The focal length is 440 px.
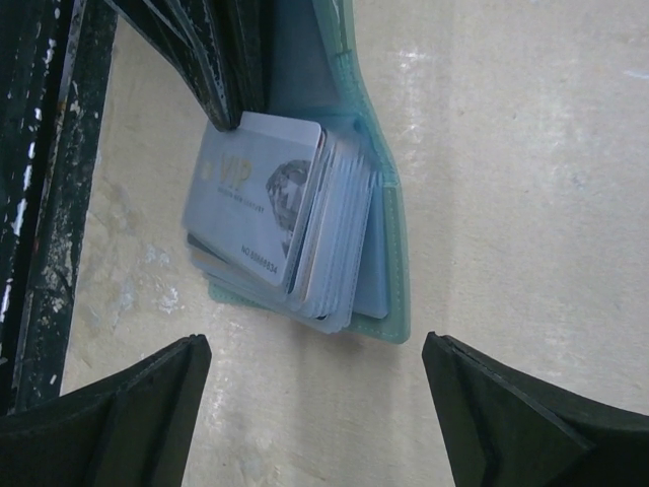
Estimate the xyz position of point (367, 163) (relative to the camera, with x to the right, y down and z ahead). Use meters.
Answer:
(0.014, -0.025, 0.142)

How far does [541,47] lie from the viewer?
206mm

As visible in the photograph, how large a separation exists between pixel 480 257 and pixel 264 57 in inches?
4.90

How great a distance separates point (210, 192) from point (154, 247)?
0.183ft

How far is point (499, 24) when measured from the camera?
0.687 feet

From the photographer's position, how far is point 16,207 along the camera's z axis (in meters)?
0.232

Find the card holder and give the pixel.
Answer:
[394,264]

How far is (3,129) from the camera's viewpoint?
23.8cm

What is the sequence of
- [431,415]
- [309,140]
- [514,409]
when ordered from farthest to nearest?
[431,415] → [309,140] → [514,409]

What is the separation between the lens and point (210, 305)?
21.4 cm

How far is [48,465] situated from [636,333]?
213 millimetres

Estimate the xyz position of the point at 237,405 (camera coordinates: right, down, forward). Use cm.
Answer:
(-4.1, 7.6, 20.6)

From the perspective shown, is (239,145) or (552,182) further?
(552,182)

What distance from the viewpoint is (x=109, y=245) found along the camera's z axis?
0.741 ft

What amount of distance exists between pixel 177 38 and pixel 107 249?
11.9cm

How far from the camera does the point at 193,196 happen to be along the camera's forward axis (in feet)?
0.657

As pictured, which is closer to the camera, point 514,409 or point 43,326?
point 514,409

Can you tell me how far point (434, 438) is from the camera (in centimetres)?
19.3
